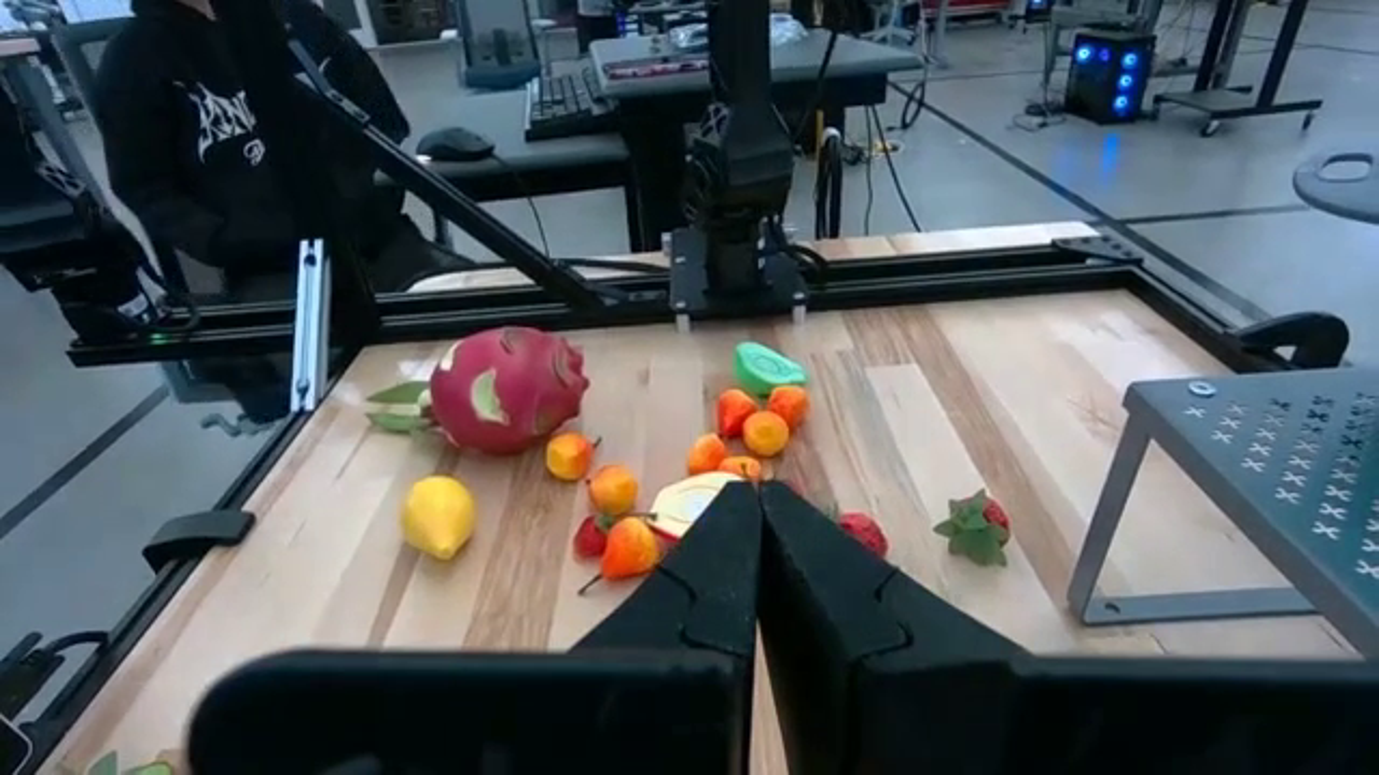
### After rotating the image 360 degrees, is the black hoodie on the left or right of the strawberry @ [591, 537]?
left

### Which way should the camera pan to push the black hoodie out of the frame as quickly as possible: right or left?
right

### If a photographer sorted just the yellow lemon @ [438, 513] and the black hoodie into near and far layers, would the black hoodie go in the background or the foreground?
the background

